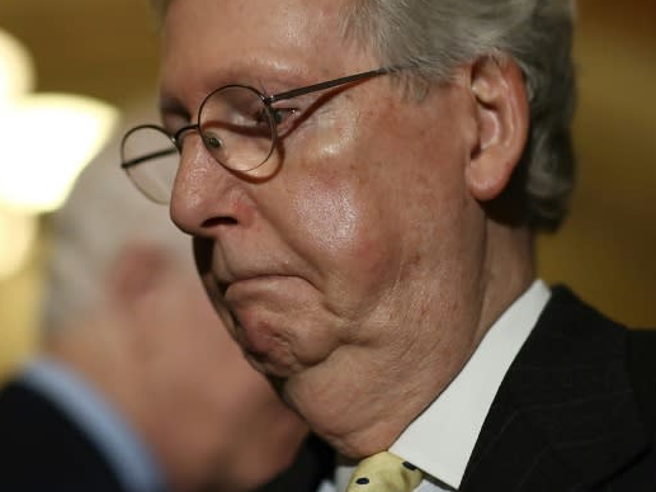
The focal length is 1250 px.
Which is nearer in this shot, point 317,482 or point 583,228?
point 317,482

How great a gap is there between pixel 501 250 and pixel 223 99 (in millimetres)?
521

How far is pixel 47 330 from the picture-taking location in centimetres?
343

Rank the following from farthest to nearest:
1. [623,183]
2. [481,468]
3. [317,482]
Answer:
[623,183] > [317,482] > [481,468]

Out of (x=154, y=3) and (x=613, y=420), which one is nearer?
(x=613, y=420)

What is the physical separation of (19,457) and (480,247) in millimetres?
1400

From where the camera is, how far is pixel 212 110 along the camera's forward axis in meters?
1.94

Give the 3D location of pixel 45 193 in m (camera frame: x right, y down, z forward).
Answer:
(-1.58, -0.29, 6.90)

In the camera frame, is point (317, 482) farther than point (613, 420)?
Yes

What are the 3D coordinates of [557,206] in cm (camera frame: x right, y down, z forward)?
(41, -7, 223)

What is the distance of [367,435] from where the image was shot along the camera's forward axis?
194cm

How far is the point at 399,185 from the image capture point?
1880mm

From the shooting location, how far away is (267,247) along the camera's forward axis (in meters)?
1.88

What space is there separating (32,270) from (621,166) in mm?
4333

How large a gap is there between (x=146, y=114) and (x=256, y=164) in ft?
4.54

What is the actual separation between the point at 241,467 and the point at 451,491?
1541mm

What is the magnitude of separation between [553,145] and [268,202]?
0.61 meters

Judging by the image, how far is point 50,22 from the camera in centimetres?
942

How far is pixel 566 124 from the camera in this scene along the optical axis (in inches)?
89.5

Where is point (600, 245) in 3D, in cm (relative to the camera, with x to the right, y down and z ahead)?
(212, -1, 970)

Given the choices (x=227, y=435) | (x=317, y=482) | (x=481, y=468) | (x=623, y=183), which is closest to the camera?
(x=481, y=468)

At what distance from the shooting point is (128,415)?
3.20m

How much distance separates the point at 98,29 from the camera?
30.9 ft
